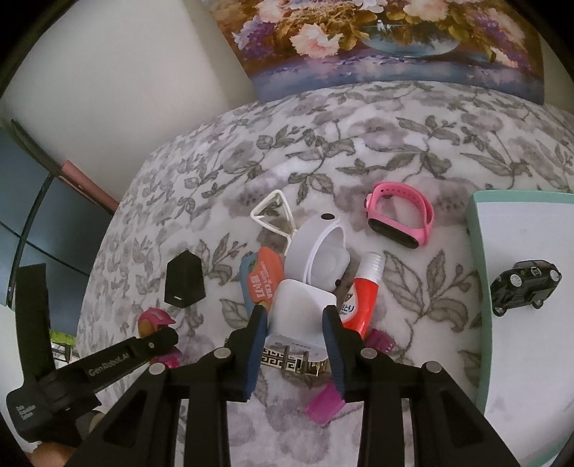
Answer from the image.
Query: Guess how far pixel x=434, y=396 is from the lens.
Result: 0.047 meters
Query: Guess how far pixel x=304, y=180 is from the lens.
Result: 0.230 meters
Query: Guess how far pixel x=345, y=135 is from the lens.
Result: 0.236 meters
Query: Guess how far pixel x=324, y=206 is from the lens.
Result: 0.206 meters
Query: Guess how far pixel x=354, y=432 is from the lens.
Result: 0.116 meters
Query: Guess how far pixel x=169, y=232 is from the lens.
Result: 0.302 meters
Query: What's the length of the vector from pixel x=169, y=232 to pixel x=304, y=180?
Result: 0.219 meters
